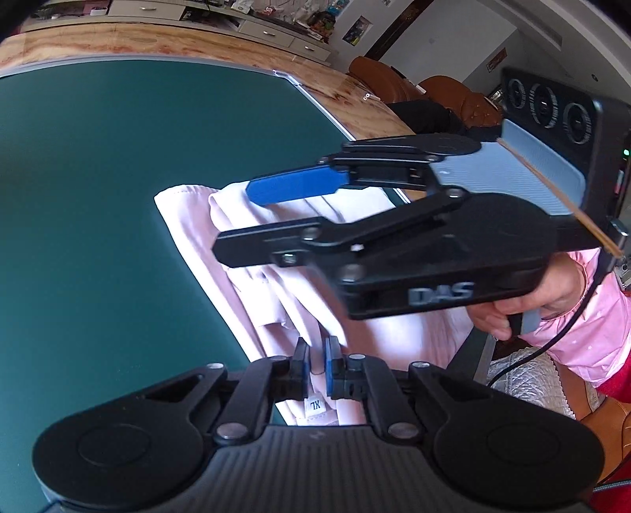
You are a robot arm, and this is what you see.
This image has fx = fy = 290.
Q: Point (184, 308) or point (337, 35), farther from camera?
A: point (337, 35)
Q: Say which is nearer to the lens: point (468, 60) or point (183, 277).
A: point (183, 277)
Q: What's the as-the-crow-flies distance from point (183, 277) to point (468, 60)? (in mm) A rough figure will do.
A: roughly 3858 millimetres
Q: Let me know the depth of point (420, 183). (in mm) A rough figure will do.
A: roughly 150 millimetres
